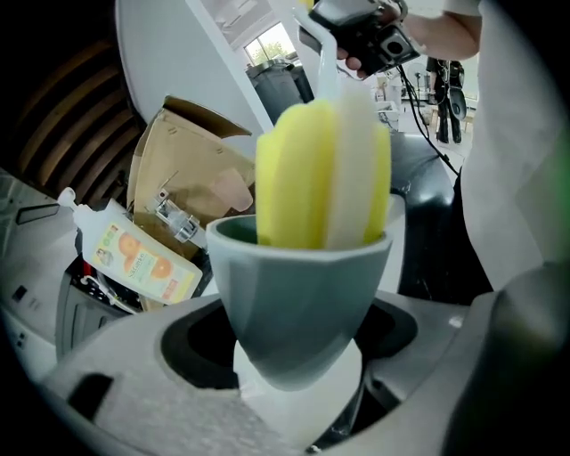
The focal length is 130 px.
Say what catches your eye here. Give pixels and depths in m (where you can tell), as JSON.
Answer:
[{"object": "cup", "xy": [303, 293], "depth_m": 0.045}, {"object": "orange label", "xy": [134, 259]}]

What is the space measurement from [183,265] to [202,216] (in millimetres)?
146

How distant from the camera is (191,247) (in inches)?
11.76

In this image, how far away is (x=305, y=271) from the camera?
4.2cm

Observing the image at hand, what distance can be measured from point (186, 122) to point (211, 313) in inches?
13.87

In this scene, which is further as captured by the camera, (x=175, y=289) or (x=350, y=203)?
(x=175, y=289)

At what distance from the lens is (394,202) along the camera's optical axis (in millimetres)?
184

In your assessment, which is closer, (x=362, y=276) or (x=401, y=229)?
(x=362, y=276)

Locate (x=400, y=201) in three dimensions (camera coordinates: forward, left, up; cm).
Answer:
(18.0, -18.3, 4.0)

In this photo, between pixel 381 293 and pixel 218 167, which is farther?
pixel 218 167

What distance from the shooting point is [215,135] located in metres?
0.28

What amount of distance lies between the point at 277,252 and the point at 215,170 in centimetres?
35.7

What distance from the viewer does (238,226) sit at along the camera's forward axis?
9.5 centimetres

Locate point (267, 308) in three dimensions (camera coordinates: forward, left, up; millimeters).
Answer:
(49, 8, -33)

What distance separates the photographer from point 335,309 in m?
0.05

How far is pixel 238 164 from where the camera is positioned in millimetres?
360

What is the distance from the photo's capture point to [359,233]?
0.06 meters

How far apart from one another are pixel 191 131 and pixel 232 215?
0.23m
